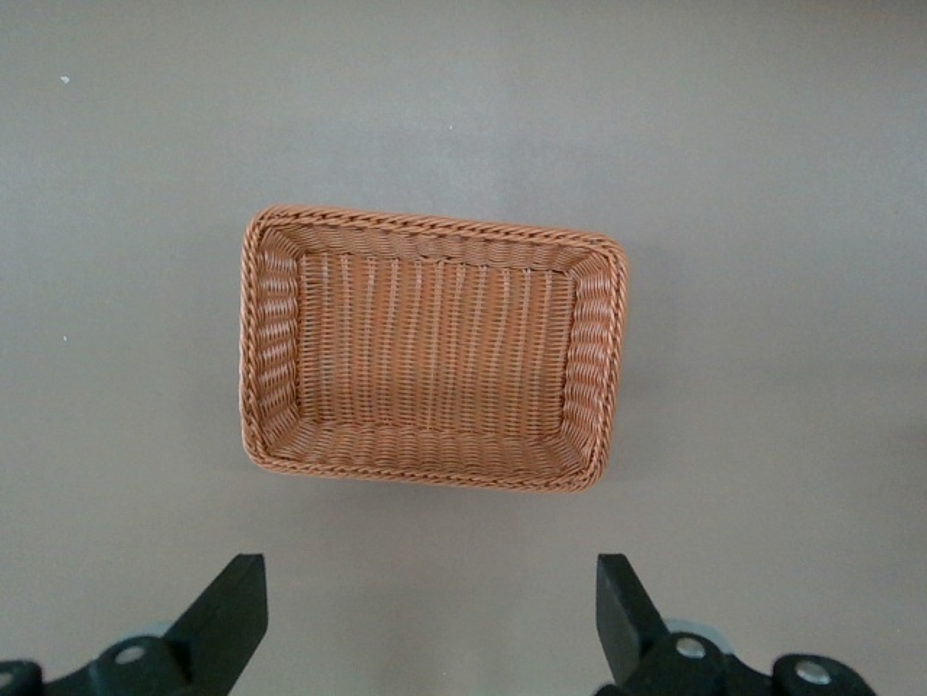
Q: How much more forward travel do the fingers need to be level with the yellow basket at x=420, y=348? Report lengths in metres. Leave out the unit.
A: 0.407
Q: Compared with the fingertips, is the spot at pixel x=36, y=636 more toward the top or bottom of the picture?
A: bottom
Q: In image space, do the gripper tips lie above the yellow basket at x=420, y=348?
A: no
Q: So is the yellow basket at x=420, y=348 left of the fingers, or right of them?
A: left
